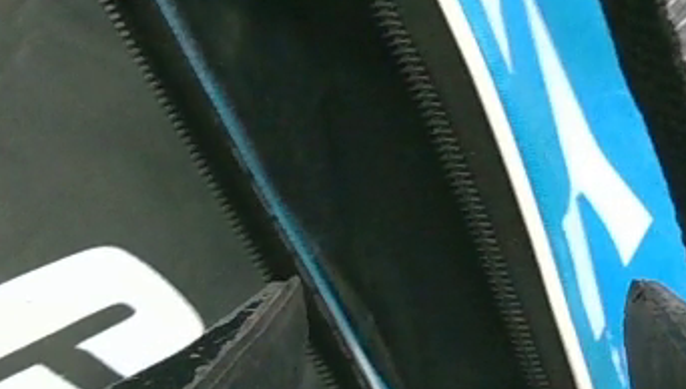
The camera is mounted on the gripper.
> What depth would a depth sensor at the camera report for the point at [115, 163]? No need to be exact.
27 cm
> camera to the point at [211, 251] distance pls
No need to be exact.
27 cm
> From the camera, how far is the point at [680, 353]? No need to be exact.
10 cm
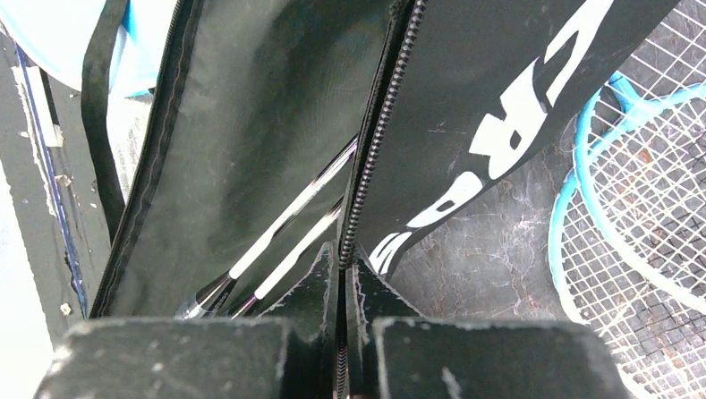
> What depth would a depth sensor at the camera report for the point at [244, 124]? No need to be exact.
29 cm
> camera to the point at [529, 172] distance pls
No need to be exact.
26 cm
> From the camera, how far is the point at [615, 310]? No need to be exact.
26 cm
